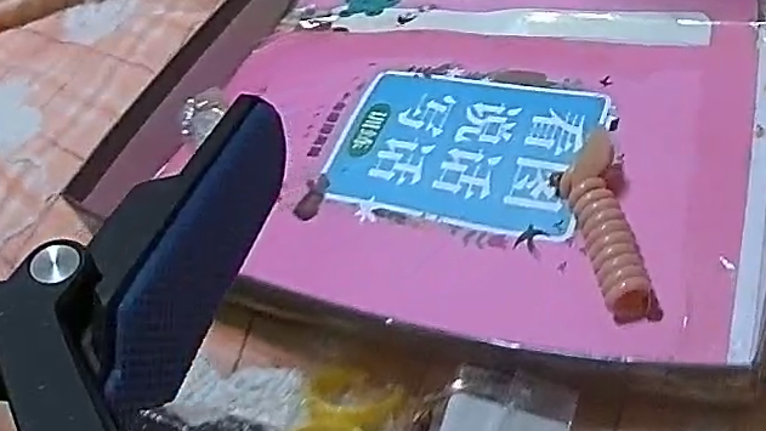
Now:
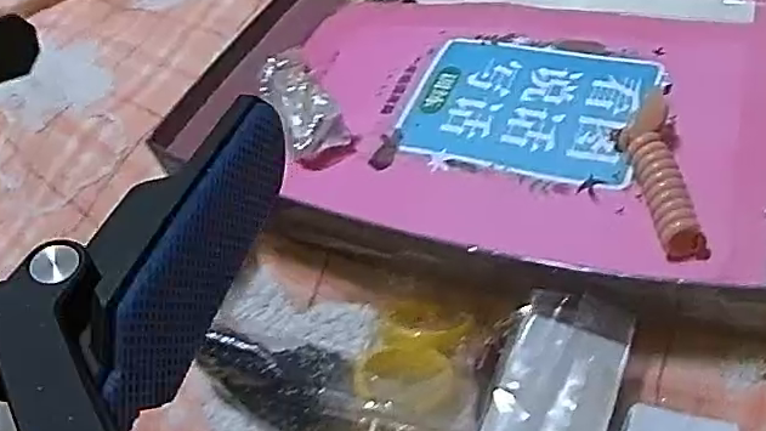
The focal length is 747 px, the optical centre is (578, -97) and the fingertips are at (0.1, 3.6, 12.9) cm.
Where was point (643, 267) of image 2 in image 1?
[584, 338]
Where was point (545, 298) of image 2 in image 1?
[474, 374]
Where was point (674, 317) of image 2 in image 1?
[621, 391]
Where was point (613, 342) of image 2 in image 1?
[552, 422]
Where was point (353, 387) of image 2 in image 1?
out of view
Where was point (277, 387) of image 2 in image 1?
out of view
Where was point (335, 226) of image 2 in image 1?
[255, 287]
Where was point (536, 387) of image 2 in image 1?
out of view
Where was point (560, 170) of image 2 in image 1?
[496, 220]
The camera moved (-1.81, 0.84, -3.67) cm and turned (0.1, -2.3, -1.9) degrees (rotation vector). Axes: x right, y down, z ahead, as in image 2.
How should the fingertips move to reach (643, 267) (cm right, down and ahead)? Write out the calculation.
In image 1: (584, 338)
Lens distortion: too large to triangulate
Estimated depth ~ 27.3 cm
Right of the camera ~ 2.6 cm
Down from the camera ~ 14.6 cm
From the fingertips = (right, down, depth) - fingertips = (2.6, 14.6, 27.3) - (0.1, 3.6, 12.9) = (2.5, 11.0, 14.4) cm
Would the fingertips close on that exact spot? no
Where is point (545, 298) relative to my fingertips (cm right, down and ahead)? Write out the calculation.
In image 1: (474, 374)
Lens distortion: too large to triangulate
Estimated depth ~ 23.7 cm
Right of the camera ~ -1.2 cm
Down from the camera ~ 13.9 cm
From the fingertips = (right, down, depth) - fingertips = (-1.2, 13.9, 23.7) - (0.1, 3.6, 12.9) = (-1.3, 10.3, 10.8) cm
Would the fingertips close on that exact spot? no
